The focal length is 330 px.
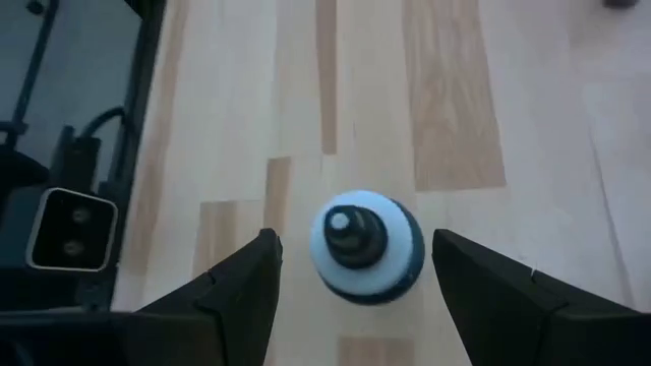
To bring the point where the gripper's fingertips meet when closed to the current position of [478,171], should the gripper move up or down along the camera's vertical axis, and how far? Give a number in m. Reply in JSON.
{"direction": "up", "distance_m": 0.026}

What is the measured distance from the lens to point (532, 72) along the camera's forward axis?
19.3 cm

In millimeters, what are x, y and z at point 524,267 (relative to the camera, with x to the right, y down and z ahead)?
(46, 19, 77)

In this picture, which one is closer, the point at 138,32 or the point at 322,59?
the point at 322,59

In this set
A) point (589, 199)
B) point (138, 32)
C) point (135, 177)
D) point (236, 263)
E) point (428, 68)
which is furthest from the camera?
point (138, 32)

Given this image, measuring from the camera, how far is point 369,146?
0.200 metres

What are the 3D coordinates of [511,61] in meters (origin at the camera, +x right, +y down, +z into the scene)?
(0.111, -0.074, 0.198)

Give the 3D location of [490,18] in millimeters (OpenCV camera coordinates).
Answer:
(105, -106, 210)

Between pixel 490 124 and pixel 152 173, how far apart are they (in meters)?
0.219

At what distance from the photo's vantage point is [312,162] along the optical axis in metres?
0.205

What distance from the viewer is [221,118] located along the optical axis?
22.9 cm

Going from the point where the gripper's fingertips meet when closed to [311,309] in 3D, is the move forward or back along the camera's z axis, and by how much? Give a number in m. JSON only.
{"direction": "forward", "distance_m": 0.070}

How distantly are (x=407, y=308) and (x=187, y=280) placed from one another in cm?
12.9

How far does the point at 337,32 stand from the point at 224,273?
0.205 metres

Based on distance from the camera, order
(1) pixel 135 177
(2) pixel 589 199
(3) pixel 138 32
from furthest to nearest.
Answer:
1. (3) pixel 138 32
2. (1) pixel 135 177
3. (2) pixel 589 199

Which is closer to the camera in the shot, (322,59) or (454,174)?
(454,174)

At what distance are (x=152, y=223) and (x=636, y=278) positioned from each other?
26.6 cm

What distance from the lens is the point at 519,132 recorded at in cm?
18.4

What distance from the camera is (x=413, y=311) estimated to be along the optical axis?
0.168 m

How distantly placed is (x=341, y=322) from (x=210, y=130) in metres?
0.151

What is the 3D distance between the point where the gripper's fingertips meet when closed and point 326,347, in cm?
9.2

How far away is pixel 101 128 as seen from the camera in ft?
0.768

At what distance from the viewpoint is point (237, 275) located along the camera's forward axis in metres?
0.074

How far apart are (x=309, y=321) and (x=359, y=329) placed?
1.06 inches

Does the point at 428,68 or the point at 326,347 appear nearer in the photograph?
the point at 326,347

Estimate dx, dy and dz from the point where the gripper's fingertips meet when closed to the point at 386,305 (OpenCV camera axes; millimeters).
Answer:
(20, 44, 62)

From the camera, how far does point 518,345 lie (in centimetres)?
6.6
